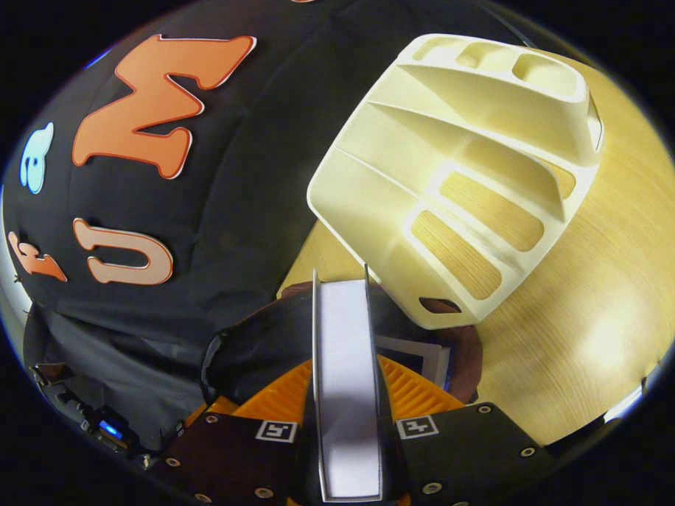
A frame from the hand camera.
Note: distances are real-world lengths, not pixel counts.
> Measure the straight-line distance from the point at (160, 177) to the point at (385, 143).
45.3 centimetres
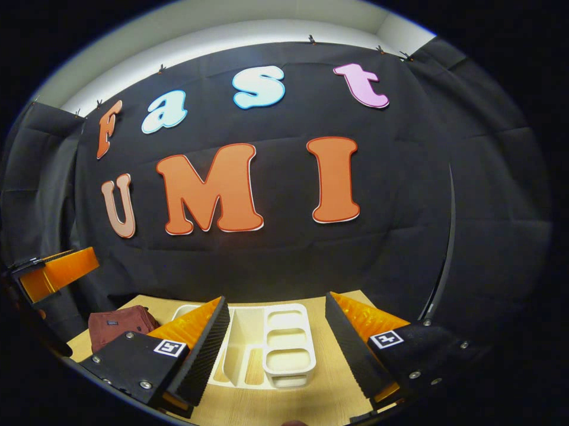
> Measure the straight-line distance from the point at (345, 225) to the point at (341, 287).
30.3 centimetres
